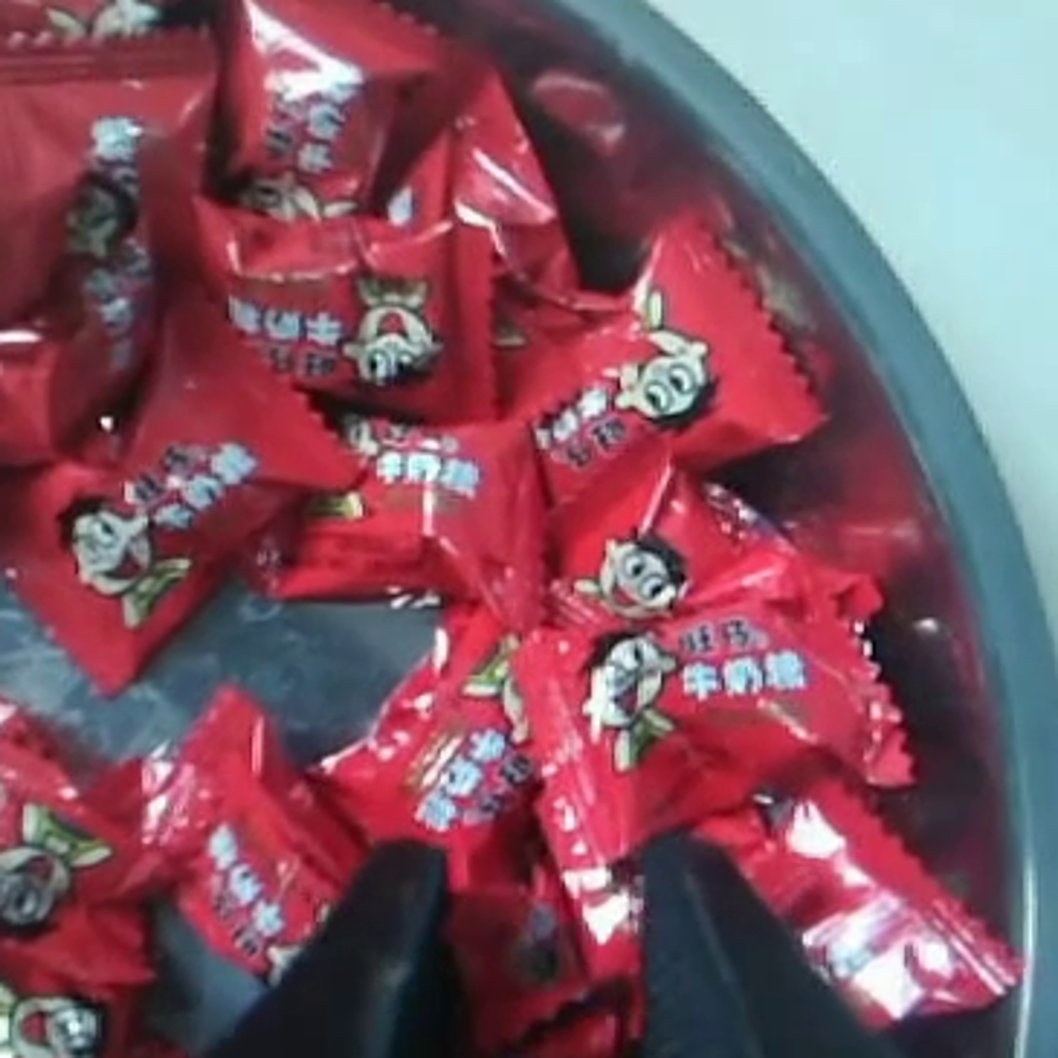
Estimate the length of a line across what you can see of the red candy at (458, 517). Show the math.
True span ≈ 2.8 cm
Endpoints: (319, 500), (537, 528)
Apparent span = sqrt((537 - 319)^2 + (528 - 500)^2) = 220 px
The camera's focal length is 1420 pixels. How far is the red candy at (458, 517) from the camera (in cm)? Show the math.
Distance = focal length * true span / apparent span = 1420 * 2.8 / 220 = 18.1 cm
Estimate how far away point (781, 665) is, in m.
0.16
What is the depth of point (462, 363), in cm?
17.6
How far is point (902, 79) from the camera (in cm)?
21.2
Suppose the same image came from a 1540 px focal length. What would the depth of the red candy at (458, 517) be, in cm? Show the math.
Distance = focal length * true span / apparent span = 1540 * 2.8 / 220 = 19.6 cm
